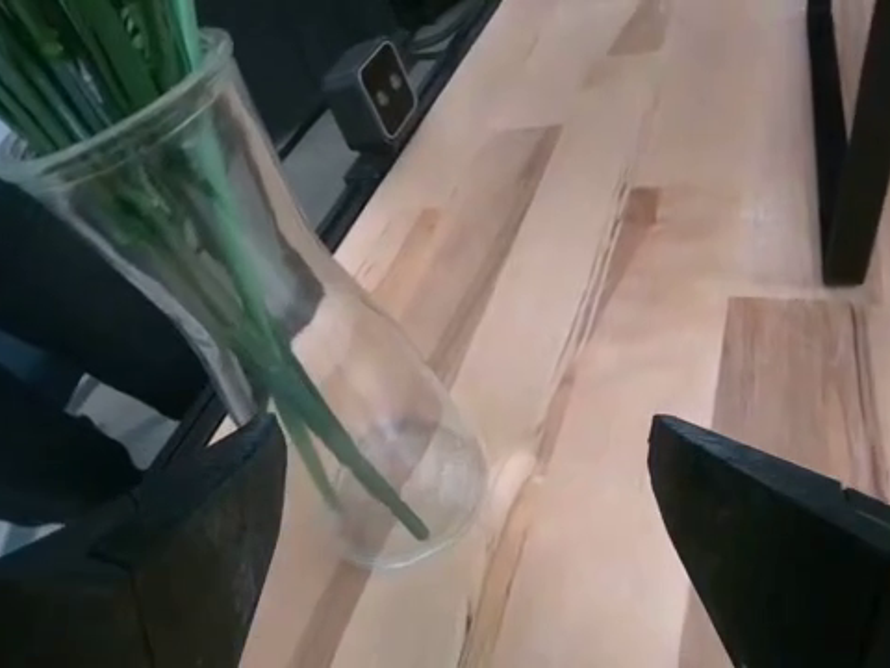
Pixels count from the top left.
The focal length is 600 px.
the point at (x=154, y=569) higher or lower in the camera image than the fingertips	lower
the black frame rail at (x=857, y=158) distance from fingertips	14 centimeters
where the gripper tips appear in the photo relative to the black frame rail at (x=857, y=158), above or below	below
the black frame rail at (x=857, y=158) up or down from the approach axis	up
